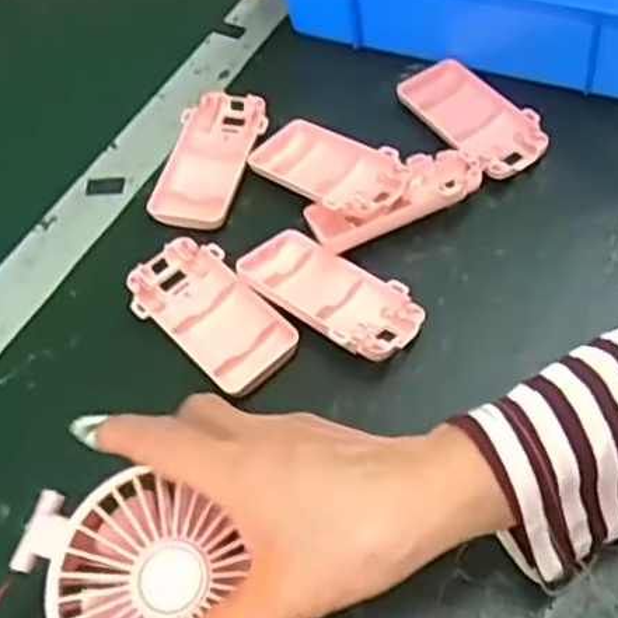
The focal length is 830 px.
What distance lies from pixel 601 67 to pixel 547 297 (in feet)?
0.46

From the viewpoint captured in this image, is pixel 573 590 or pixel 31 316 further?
pixel 31 316

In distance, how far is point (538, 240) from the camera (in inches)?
17.18

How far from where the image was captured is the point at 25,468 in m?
0.41

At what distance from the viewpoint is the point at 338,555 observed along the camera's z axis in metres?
0.30

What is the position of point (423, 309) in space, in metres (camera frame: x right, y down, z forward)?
(0.058, 0.000, 0.414)

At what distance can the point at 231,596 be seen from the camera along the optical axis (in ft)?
1.02

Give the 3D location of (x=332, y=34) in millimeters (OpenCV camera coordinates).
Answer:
(15, -178, 526)

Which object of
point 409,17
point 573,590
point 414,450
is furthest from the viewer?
point 409,17

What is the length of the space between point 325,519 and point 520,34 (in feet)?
0.97

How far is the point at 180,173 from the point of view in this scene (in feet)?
1.58

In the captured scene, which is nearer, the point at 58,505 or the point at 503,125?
the point at 58,505

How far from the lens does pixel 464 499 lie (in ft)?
0.96

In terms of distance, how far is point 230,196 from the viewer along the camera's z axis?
0.47m

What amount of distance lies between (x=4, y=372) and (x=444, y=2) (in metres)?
0.31

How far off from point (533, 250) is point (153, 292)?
0.661ft

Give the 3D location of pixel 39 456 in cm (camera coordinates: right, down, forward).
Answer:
(-12.6, 6.8, 41.5)

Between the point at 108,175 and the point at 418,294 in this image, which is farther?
the point at 108,175

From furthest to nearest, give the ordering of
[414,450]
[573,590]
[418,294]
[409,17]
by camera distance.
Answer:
[409,17], [418,294], [573,590], [414,450]

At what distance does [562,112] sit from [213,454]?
11.57 inches

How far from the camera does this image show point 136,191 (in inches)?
19.47

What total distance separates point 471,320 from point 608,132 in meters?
0.14

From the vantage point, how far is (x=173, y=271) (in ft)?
1.49
